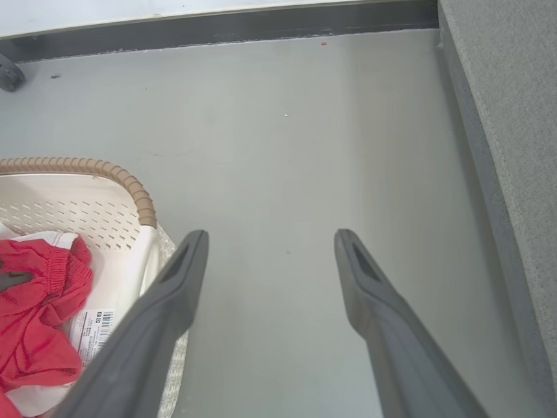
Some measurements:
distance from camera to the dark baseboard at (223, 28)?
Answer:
approx. 20.1 inches
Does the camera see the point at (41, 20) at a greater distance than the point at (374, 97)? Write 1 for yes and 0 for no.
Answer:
1
